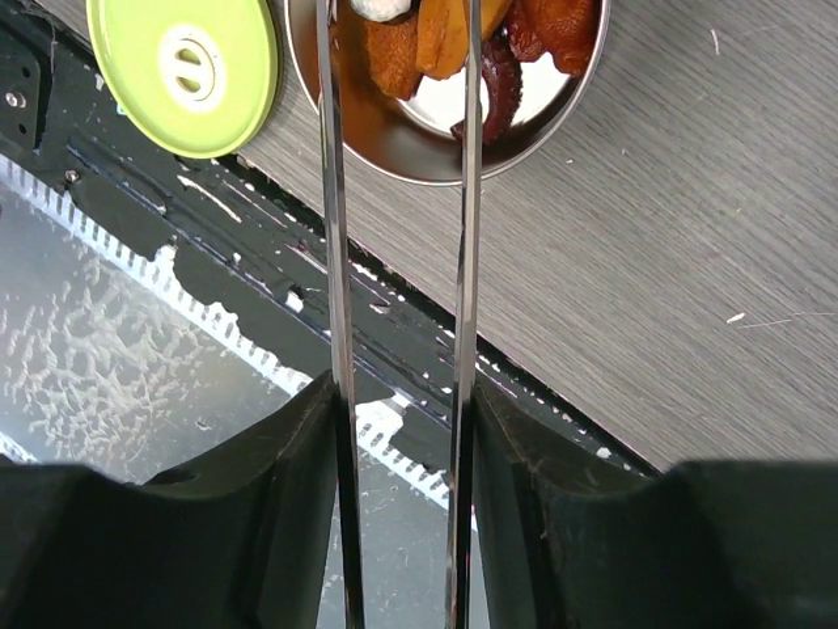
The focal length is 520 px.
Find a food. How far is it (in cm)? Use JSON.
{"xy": [499, 66], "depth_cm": 21.6}
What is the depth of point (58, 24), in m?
0.305
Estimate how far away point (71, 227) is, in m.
0.375
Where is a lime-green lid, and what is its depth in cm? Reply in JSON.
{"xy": [190, 66], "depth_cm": 27.3}
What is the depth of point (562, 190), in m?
0.248
